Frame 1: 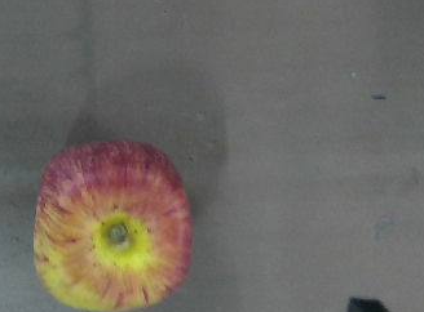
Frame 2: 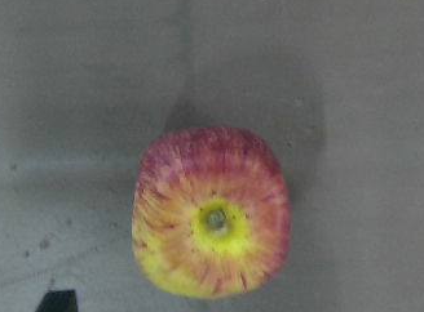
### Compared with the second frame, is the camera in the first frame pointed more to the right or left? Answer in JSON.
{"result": "right"}

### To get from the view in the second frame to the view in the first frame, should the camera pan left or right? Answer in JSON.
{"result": "right"}

